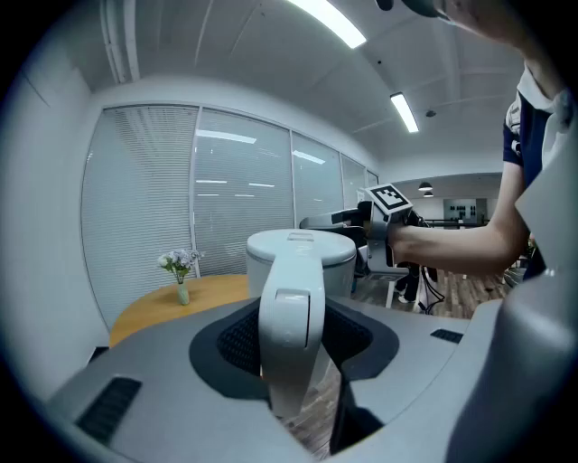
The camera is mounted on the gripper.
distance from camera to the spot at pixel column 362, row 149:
110.7 inches
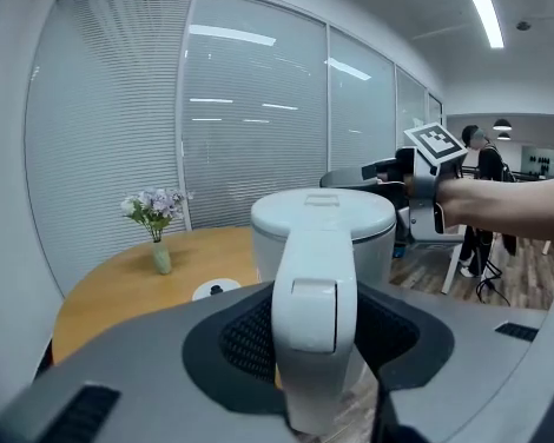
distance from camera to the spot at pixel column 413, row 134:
6.6 inches
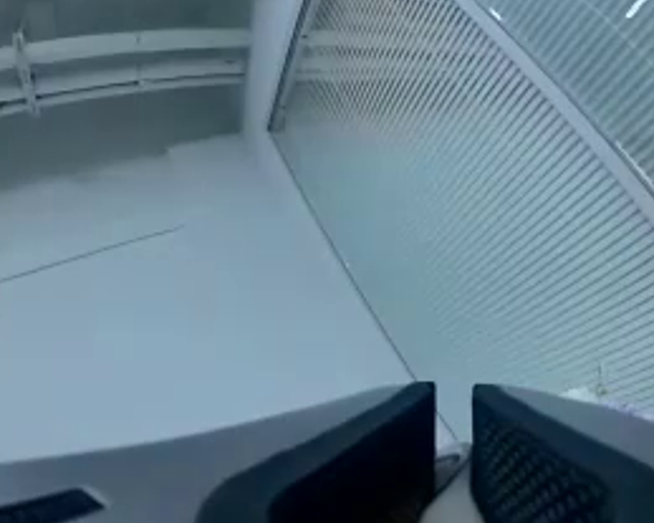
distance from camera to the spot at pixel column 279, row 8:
51.1 inches
